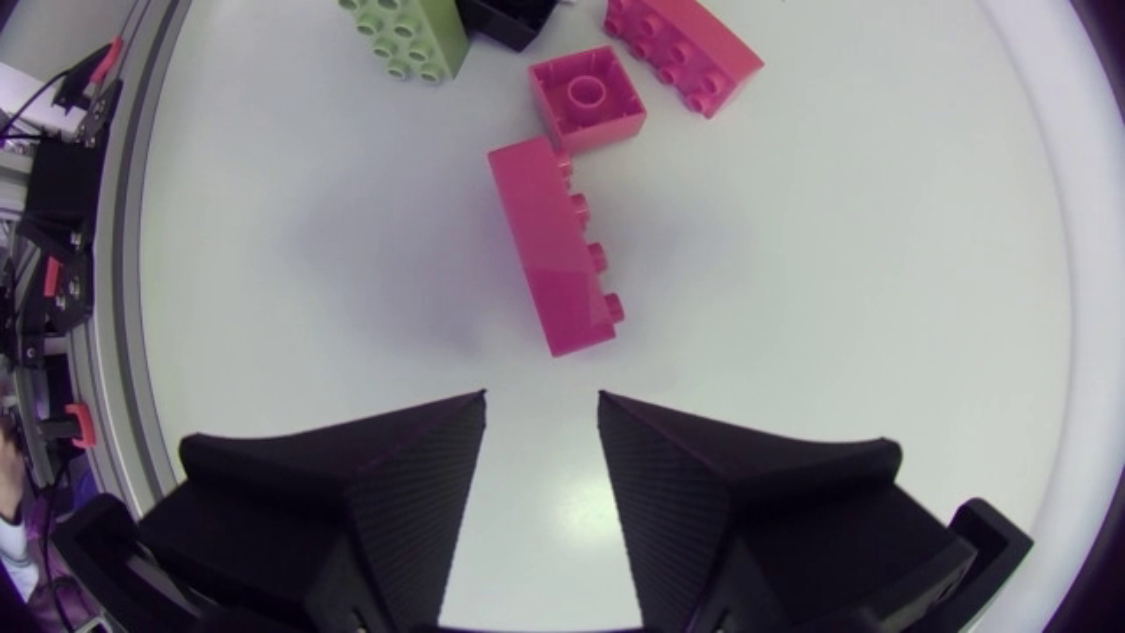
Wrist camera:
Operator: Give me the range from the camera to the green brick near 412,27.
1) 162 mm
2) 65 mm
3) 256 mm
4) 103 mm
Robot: 4
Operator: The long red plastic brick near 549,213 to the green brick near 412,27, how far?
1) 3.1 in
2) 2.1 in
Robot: 1
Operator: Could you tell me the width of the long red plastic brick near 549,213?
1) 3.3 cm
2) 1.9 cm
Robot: 2
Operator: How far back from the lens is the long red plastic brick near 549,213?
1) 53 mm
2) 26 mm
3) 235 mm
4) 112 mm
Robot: 4
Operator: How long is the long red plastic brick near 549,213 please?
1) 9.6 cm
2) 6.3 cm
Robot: 2
